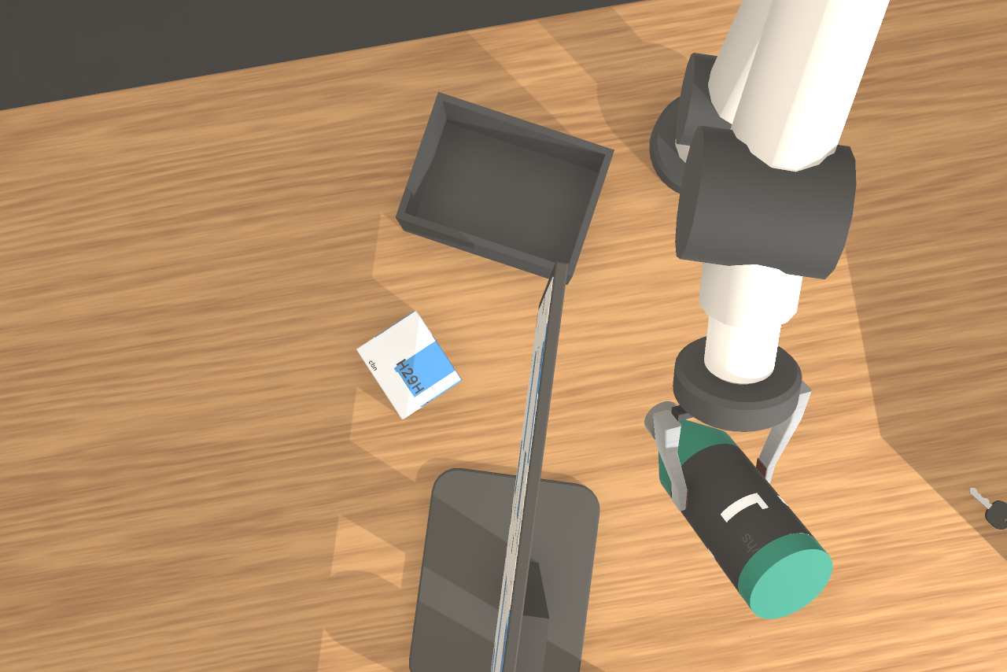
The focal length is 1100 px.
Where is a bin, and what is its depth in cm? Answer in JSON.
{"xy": [503, 187], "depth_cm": 112.5}
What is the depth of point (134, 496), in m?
1.113
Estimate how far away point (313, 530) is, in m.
1.111
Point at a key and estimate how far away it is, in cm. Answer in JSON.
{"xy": [993, 510], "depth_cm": 110.8}
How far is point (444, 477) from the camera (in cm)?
110.4
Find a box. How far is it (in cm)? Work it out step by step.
Location: (409, 364)
Edges: (386, 330), (432, 400)
Span in the image = sqrt((432 - 386)^2 + (400 - 330)^2) = 84 px
True span ≈ 8.3 cm
Distance = focal length * true span / span in the image = 1100 * 8.3 / 84 = 108.7 cm
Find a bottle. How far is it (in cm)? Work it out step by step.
Location: (745, 522)
Edges: (704, 544), (773, 488)
Span in the image = sqrt((773 - 704)^2 + (544 - 488)^2) = 89 px
True span ≈ 6.0 cm
Distance = focal length * true span / span in the image = 1100 * 6.0 / 89 = 74.2 cm
